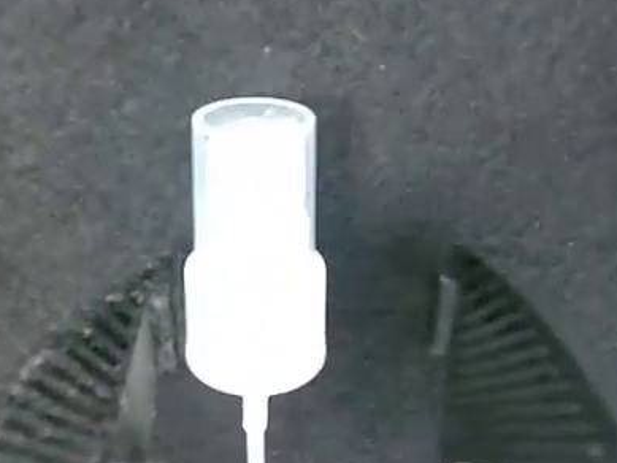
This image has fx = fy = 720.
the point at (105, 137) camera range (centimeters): 11
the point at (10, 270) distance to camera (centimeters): 12
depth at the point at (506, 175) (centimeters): 12
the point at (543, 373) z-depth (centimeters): 10
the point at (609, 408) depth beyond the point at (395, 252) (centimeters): 2
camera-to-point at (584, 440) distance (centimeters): 9
